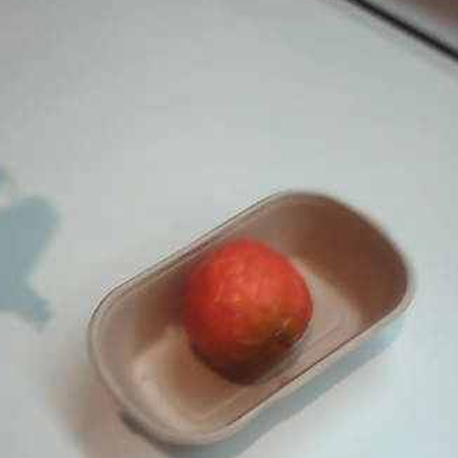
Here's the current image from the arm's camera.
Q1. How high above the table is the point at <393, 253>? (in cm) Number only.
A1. 4.6

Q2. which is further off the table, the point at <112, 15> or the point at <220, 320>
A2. point at <220, 320>

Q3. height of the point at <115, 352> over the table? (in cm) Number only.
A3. 2.9

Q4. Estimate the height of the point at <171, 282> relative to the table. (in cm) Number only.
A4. 3.8

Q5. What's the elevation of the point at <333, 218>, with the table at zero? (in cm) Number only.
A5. 4.0

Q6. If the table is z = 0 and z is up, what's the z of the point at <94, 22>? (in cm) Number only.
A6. 0.0

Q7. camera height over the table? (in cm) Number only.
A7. 35.1

